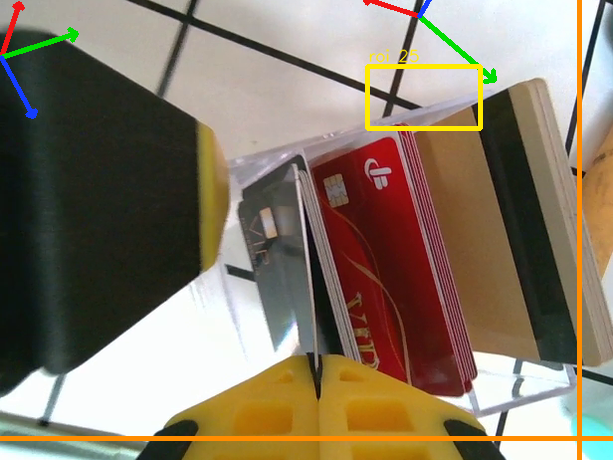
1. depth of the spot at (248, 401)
6.9 cm
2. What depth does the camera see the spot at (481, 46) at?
19.9 cm
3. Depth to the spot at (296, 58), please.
18.2 cm
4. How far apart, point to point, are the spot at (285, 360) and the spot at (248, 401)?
1.8 cm
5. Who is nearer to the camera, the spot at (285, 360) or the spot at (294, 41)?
the spot at (285, 360)
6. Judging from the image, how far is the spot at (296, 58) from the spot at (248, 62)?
2.2 cm
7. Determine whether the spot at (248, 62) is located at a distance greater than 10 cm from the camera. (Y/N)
Y
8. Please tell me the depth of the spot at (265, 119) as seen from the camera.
17.8 cm
